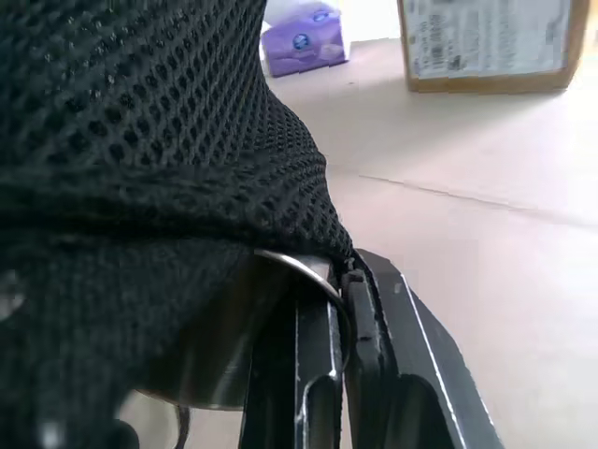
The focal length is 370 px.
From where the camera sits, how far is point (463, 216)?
0.599ft

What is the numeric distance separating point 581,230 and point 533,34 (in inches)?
6.37

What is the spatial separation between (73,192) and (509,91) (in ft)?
1.03

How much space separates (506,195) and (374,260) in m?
0.14

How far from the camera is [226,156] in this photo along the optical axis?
7.6 cm

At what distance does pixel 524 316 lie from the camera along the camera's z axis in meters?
0.13

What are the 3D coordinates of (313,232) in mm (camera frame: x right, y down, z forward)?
(4, 1, 71)

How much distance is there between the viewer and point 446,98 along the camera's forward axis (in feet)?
0.99

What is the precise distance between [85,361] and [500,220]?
181mm

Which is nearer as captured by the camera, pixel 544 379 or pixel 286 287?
pixel 286 287

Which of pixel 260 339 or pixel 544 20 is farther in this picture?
pixel 544 20

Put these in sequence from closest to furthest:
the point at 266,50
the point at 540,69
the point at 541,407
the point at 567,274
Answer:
the point at 541,407 → the point at 567,274 → the point at 540,69 → the point at 266,50

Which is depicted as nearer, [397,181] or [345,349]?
[345,349]

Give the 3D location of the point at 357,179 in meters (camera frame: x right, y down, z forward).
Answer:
(0.040, -0.029, 0.234)

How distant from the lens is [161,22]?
0.07 metres

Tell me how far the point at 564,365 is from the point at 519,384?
1.6 cm

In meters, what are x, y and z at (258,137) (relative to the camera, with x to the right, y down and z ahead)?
(-0.010, -0.023, 0.098)

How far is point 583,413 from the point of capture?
10.3 cm

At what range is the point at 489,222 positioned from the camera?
0.17 m

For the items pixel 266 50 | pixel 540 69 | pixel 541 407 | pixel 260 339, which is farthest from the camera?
pixel 266 50

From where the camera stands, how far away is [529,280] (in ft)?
0.47

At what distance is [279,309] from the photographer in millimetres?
68

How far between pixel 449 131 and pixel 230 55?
0.21 metres
